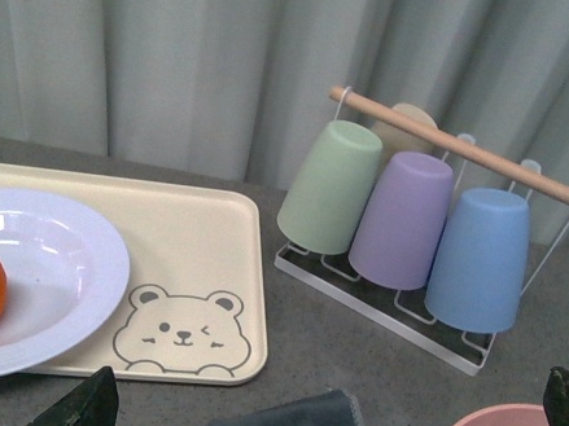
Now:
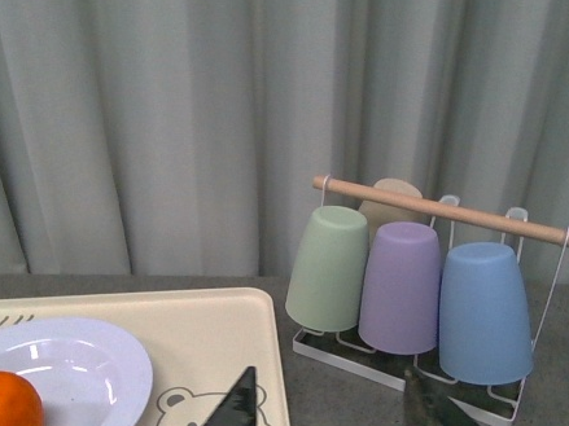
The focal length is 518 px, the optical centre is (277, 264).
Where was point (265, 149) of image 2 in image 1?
[277, 45]
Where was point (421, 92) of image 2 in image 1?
[458, 16]
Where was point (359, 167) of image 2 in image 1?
[369, 92]
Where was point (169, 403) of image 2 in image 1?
[141, 299]
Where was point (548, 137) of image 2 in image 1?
[568, 93]
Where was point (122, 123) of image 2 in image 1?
out of view
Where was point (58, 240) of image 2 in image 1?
[32, 103]
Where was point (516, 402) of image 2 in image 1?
[486, 350]
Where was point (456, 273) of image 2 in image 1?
[466, 216]
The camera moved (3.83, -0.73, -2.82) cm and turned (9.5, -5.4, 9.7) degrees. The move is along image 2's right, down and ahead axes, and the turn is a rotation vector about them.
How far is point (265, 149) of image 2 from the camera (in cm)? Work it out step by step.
Same point in image 1: (277, 45)
Lens distortion: small
With the camera's turn undone = (277, 45) rotated by (-9.5, 5.4, -9.7) degrees = (296, 139)
Disparity in x = 296 - 265 = 31 px
Pixels from centre = 296 - 277 = 19 px
Depth = (focal length × move right - pixels from centre × move ahead) / disparity = (518 × 3.83 - 19 × (-2.82)) / 31 = (1983.94 - (-53.58)) / 31 = 2037.52 / 31 = 65.7 cm
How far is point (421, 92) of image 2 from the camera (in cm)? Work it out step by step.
Same point in image 1: (458, 16)
Lens distortion: small
With the camera's turn undone = (458, 16) rotated by (-9.5, 5.4, -9.7) degrees = (464, 79)
Disparity in x = 464 - 421 = 43 px
Pixels from centre = 464 - 277 = 187 px
Depth = (focal length × move right - pixels from centre × move ahead) / disparity = (518 × 3.83 - 187 × (-2.82)) / 43 = (1983.94 - (-527.34)) / 43 = 2511.28 / 43 = 58.4 cm
